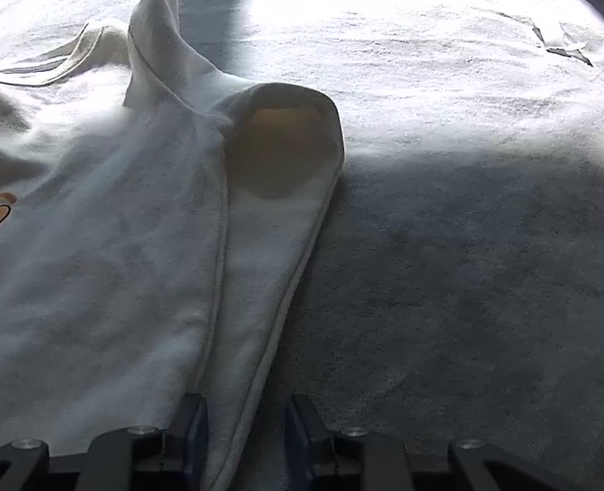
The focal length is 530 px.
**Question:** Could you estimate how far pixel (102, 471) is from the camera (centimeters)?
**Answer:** 7.5 centimeters

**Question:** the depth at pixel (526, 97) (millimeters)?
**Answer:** 277 millimeters

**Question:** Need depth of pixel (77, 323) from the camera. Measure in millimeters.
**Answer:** 171 millimeters

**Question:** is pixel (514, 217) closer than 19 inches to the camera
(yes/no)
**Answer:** yes

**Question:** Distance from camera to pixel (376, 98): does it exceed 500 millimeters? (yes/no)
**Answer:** no

